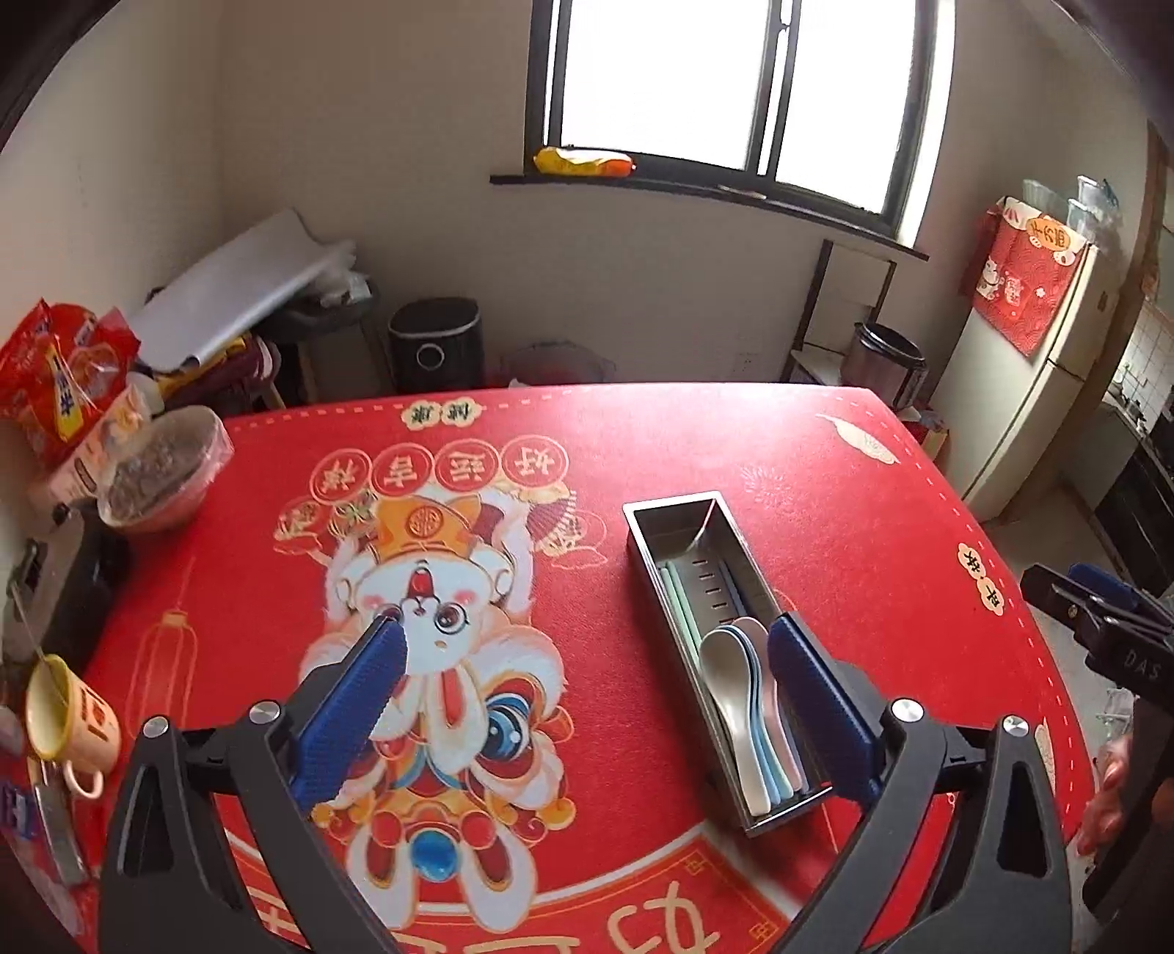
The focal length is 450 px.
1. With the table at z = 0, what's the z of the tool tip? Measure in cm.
The drop is 21.0cm.
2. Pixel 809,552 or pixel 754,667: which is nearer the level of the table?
Pixel 809,552 is lower.
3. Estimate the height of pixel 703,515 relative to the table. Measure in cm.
It's 1.7cm up.
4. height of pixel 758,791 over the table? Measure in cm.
Its height is 2.2cm.
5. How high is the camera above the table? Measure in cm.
The camera is at 32.8cm.
